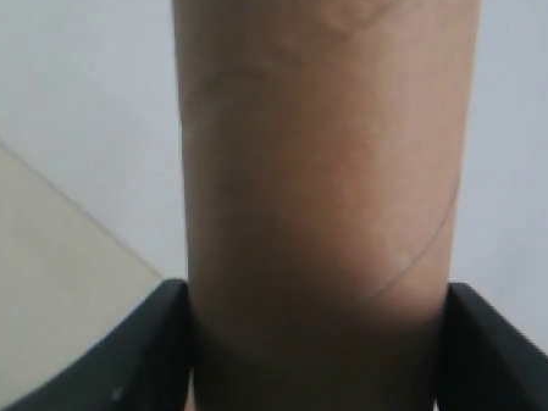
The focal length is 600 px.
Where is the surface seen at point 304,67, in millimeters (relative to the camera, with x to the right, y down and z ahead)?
(4, -19, 81)

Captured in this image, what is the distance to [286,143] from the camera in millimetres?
86

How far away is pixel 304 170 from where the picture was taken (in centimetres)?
8.7

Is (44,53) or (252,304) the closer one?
(252,304)

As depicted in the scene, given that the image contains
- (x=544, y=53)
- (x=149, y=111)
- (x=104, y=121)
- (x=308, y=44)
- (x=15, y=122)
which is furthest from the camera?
(x=15, y=122)

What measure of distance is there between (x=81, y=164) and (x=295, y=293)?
0.766 meters

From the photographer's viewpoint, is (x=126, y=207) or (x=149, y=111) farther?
(x=126, y=207)

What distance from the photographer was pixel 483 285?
512 millimetres

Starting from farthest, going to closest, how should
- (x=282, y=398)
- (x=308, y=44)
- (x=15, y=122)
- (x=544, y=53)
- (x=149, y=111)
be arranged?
(x=15, y=122)
(x=149, y=111)
(x=544, y=53)
(x=282, y=398)
(x=308, y=44)

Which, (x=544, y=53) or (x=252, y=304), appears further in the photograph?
(x=544, y=53)

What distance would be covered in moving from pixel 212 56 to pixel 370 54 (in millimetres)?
23

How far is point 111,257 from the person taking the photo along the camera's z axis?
0.775 m

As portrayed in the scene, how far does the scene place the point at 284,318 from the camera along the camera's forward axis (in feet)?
0.319

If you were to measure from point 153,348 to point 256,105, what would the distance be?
0.039 m

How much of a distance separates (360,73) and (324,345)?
0.044m

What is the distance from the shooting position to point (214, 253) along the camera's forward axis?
0.327 feet

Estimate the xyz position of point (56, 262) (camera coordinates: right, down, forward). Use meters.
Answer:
(-0.254, 0.066, 0.740)

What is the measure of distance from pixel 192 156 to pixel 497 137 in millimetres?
423

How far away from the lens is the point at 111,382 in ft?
0.270

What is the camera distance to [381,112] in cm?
8.4

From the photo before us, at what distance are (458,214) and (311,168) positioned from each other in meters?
0.449

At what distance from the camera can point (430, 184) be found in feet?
0.305

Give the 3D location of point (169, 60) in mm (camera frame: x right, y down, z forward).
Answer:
(-116, -161, 668)
